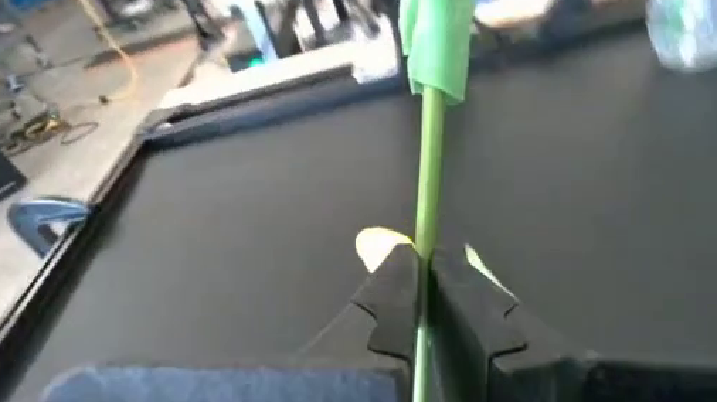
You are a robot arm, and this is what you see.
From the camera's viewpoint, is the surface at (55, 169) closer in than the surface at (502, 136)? no
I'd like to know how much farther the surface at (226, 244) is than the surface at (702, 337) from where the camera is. 176 mm
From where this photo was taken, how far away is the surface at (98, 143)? 3030 mm
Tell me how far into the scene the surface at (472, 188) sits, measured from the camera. 360 mm
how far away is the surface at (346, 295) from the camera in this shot 316 mm
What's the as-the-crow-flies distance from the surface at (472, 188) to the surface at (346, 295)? 130 mm
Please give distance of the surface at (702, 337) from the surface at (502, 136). 222 mm
